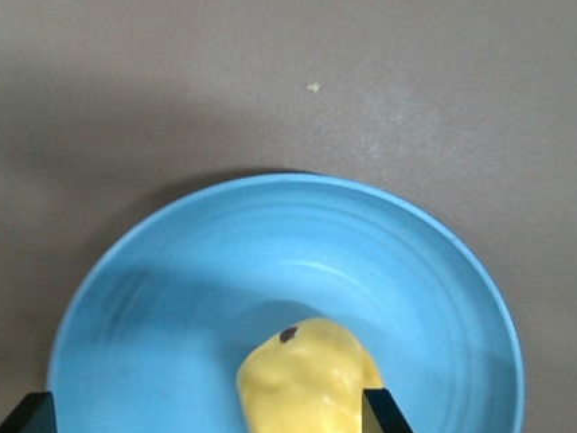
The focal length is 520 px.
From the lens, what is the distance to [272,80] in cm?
21.6

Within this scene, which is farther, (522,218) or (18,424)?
(522,218)

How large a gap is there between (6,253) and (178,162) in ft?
0.282

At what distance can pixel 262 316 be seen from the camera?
0.753 ft

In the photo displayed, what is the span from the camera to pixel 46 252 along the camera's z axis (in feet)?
0.716

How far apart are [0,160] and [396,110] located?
169mm

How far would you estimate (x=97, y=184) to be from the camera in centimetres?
21.6

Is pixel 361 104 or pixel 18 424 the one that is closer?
pixel 18 424

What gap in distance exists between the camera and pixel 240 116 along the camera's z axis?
21.7 centimetres

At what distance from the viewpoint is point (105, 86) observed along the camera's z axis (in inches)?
8.25

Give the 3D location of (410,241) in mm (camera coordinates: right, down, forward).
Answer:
(50, 10, 220)

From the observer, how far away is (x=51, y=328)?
224mm

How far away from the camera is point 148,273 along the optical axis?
0.700 feet

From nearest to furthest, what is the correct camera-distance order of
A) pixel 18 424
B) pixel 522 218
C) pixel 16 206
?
1. pixel 18 424
2. pixel 16 206
3. pixel 522 218

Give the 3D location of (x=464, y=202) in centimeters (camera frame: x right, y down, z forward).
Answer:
(7.6, -0.6, 23.2)

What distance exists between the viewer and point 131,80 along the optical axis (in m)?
0.210

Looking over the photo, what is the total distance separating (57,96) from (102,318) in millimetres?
94

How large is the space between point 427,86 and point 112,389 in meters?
0.188

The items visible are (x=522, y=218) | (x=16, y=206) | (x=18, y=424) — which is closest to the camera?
(x=18, y=424)

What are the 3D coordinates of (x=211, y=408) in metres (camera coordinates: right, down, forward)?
(-0.035, 0.087, 0.234)

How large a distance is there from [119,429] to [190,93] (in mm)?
151

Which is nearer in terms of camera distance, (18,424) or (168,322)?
(18,424)

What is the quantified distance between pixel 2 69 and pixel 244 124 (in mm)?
103
